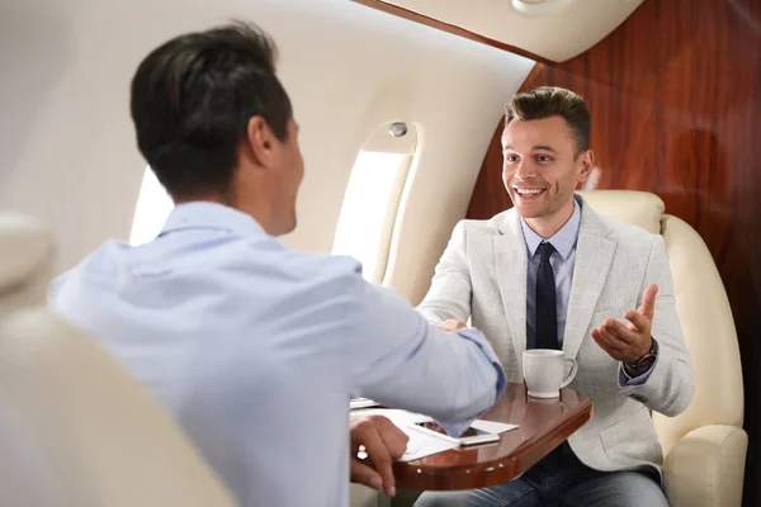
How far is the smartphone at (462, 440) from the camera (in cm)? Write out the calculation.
Opposite edges: (414, 427), (499, 440)
Real span across the view: about 15.6 cm
Apparent span = sqrt((499 - 414)^2 + (440 - 427)^2) = 86 px
Focal length: about 860 px
Depth = focal length * real span / apparent span = 860 * 15.6 / 86 = 156.0 cm
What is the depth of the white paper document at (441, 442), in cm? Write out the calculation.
Opposite edges: (356, 411), (513, 430)
Real span across the view: about 29.3 cm
Apparent span = sqrt((513 - 356)^2 + (430 - 411)^2) = 158 px
Depth = focal length * real span / apparent span = 860 * 29.3 / 158 = 159.5 cm
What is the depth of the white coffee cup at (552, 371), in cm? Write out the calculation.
Opposite edges: (522, 369), (577, 369)
Real span across the view: about 12.1 cm
Apparent span = 577 - 522 = 55 px
Depth = focal length * real span / apparent span = 860 * 12.1 / 55 = 189.2 cm
